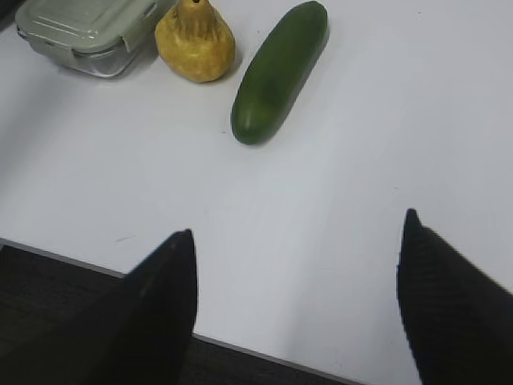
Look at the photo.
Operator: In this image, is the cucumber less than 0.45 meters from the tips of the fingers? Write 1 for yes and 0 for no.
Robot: 1
